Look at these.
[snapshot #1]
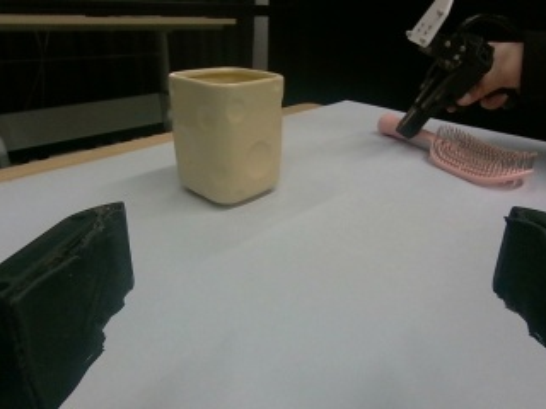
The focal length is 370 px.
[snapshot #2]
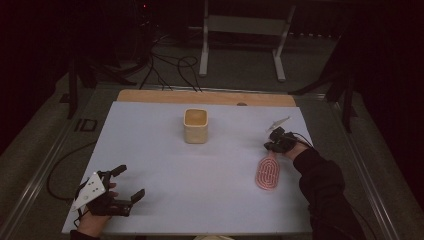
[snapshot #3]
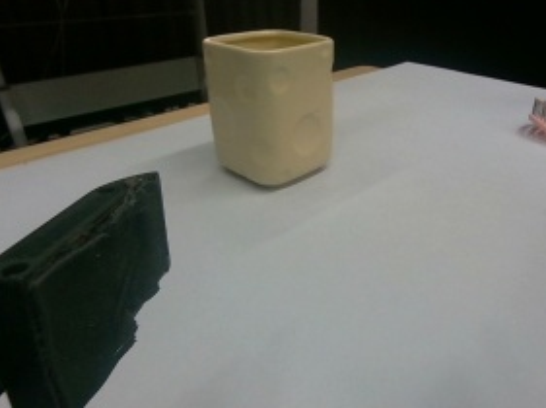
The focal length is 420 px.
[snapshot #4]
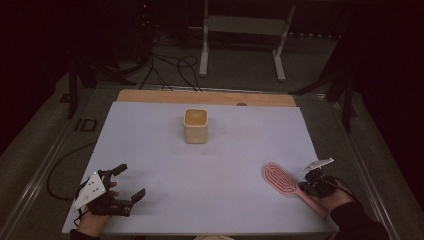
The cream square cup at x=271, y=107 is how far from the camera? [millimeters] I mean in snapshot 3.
304 millimeters
